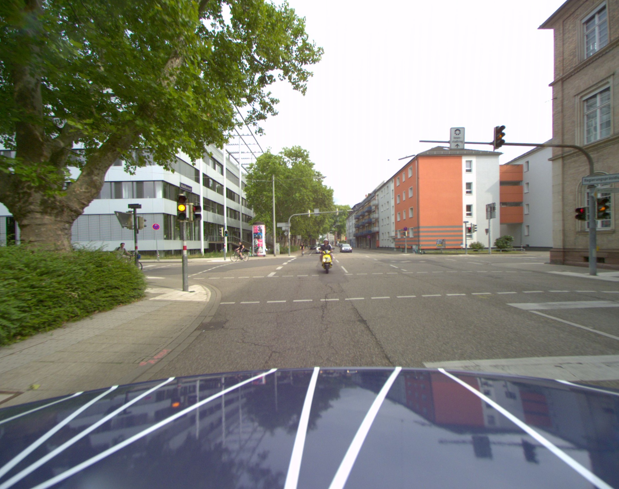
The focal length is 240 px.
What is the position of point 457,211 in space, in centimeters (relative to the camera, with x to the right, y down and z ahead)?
(1844, -407, 2943)

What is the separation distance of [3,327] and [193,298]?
4308 millimetres

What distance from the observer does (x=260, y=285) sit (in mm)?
9805

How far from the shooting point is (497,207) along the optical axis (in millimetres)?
29252

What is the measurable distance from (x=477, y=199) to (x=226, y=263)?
1186 inches

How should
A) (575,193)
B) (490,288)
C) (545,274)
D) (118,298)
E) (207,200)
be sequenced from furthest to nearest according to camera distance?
1. (207,200)
2. (575,193)
3. (545,274)
4. (490,288)
5. (118,298)

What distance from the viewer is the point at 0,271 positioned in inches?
161

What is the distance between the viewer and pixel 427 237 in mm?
29588

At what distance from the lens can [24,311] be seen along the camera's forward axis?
4048mm

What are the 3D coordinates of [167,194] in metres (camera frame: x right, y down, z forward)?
(-16.82, -5.87, 29.40)

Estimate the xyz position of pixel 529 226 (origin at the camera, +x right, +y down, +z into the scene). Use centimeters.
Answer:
(2851, -230, 3024)

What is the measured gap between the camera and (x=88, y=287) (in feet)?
16.8

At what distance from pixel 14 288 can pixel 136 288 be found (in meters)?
2.56

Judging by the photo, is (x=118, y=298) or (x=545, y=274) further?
(x=545, y=274)

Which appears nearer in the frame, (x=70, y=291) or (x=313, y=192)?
(x=70, y=291)

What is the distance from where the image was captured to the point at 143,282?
669 cm

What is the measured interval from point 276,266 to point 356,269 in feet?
19.5

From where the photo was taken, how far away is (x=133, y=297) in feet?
21.1

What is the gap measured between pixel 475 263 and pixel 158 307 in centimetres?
1747

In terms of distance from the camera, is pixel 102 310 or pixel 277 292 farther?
pixel 277 292

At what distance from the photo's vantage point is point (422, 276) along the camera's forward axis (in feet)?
34.5

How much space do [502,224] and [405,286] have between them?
1464 inches

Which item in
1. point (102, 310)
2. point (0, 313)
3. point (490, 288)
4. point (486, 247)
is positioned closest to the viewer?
point (0, 313)
